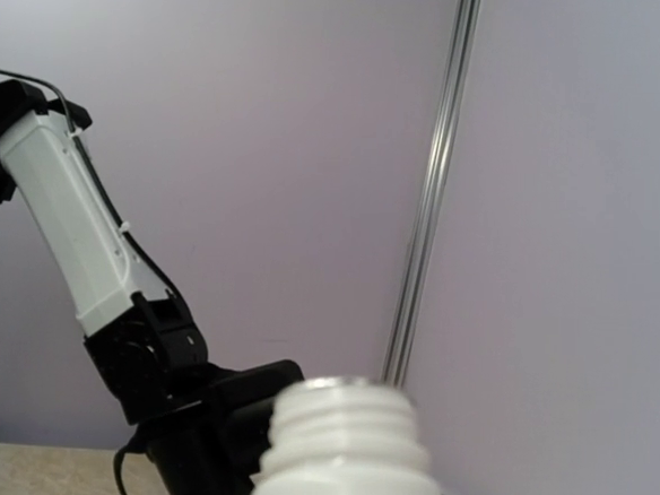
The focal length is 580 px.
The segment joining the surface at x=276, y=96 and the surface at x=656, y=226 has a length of 586 mm.
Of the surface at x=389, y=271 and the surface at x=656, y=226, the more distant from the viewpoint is the surface at x=389, y=271.
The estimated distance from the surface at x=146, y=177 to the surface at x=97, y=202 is 411 mm.
